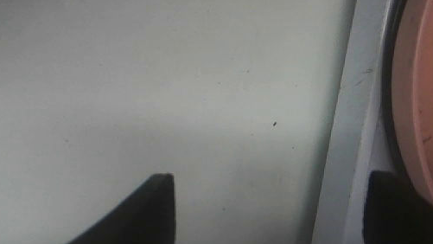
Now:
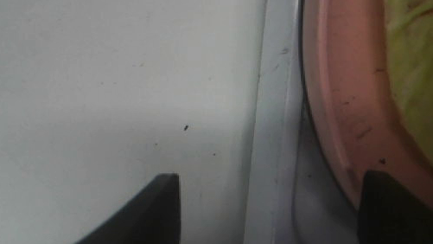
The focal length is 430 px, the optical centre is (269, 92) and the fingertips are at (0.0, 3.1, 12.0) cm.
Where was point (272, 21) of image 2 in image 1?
[357, 44]
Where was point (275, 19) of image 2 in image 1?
[360, 43]
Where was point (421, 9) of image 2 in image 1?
out of view
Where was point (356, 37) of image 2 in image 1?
[428, 65]
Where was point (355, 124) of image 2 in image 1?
[420, 132]
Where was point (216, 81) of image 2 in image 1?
[301, 88]
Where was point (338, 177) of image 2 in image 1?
[409, 172]
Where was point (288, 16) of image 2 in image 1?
[375, 43]
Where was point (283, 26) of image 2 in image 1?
[370, 50]
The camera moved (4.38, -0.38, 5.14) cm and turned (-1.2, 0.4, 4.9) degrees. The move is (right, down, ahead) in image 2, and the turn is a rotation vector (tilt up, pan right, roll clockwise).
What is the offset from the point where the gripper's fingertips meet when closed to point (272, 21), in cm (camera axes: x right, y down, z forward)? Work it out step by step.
Same point in image 1: (357, 44)
Lens distortion: small
Without the rotation = (357, 44) rotated by (1.2, -0.4, -4.9) degrees = (349, 28)
Parallax in x = 349 − 272 = 77 px
Pixels from centre = 349 − 269 = 80 px
Depth = (focal length × move right − pixels from centre × move ahead) ÷ parallax = (430 × 4.38 − 80 × 5.14) ÷ 77 = (1883.4 − 411.2) ÷ 77 = 1472.2 ÷ 77 = 19.1 cm
Right of the camera = (x − centre x) × depth ÷ focal length = (272 − 269) × 19.1 ÷ 430 = 0.1 cm
Down from the camera = (y − centre y) × depth ÷ focal length = (21 − 92) × 19.1 ÷ 430 = -3.2 cm
From the fingertips = (right, down, depth) − fingertips = (0.1, -3.2, 19.1) − (0.0, 3.1, 12.0) = (0.1, -6.3, 7.1) cm
Between the fingers? no
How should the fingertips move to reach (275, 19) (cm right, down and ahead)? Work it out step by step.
Same point in image 1: (360, 43)
Lens distortion: small
Without the rotation = (360, 43) rotated by (1.2, -0.4, -4.9) degrees = (352, 26)
Parallax in x = 352 − 275 = 77 px
Pixels from centre = 352 − 269 = 83 px
Depth = (focal length × move right − pixels from centre × move ahead) ÷ parallax = (430 × 4.38 − 83 × 5.14) ÷ 77 = (1883.4 − 426.62) ÷ 77 = 1456.78 ÷ 77 = 18.9 cm
Right of the camera = (x − centre x) × depth ÷ focal length = (275 − 269) × 18.9 ÷ 430 = 0.3 cm
Down from the camera = (y − centre y) × depth ÷ focal length = (19 − 92) × 18.9 ÷ 430 = -3.2 cm
From the fingertips = (right, down, depth) − fingertips = (0.3, -3.2, 18.9) − (0.0, 3.1, 12.0) = (0.3, -6.3, 6.9) cm
Between the fingers? no
